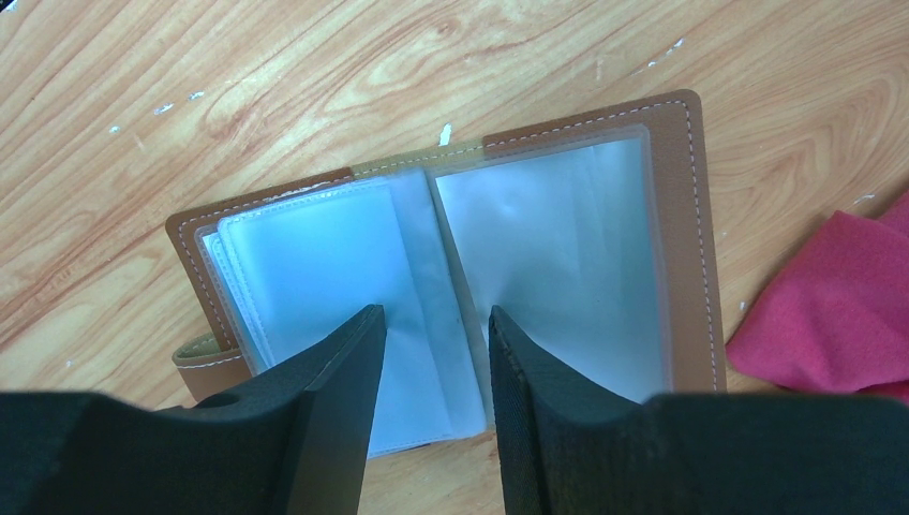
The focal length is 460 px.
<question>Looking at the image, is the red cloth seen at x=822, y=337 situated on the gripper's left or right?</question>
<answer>Right</answer>
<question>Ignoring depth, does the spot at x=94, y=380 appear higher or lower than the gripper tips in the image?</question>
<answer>Lower</answer>
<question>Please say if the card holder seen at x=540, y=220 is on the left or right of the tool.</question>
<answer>Right</answer>
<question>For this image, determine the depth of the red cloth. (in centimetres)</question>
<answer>14.6 cm</answer>
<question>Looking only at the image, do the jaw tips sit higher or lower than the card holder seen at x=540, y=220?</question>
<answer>Lower</answer>
